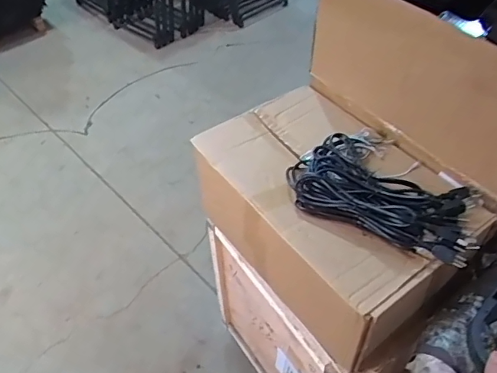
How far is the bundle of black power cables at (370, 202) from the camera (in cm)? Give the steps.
Edge pixels: (285, 174), (478, 247)
Actual size ≈ 38.9 cm
Apparent size = √((478 − 285)² + (247 − 174)²) = 206 px
Focal length ≈ 470 px
Depth = focal length × actual size / apparent size = 470 × 38.9 / 206 = 88.8 cm
